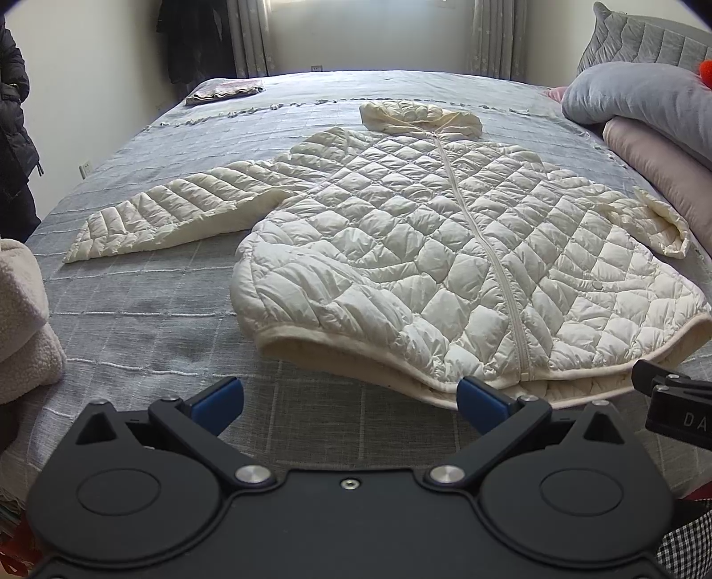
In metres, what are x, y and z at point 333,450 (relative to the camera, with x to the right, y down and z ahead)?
(-0.011, 0.109, 0.225)

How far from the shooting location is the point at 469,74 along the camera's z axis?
1991mm

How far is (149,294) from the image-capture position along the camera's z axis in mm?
348

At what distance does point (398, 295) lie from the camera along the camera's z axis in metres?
0.291

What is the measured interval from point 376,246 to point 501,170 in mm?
304

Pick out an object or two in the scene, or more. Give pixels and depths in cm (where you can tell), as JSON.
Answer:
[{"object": "cream quilted jacket", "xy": [422, 231], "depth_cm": 35.5}, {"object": "folded cloth", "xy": [224, 91], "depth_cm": 106.4}, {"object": "fluffy cream blanket", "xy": [22, 320]}, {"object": "grey bedspread", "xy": [147, 311], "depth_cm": 32.9}]

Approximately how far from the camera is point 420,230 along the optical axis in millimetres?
357

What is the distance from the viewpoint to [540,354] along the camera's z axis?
21.7 cm

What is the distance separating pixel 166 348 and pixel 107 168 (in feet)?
2.361

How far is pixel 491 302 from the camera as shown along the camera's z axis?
0.258m

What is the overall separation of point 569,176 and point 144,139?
3.735 ft

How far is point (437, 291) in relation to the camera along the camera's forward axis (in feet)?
0.958

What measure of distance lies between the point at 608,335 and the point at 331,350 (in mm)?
246

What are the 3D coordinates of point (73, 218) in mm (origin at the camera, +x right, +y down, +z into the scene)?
(-579, -173, 497)

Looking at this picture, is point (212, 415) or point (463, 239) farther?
point (463, 239)

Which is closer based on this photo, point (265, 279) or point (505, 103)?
point (265, 279)

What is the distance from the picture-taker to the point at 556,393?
213mm
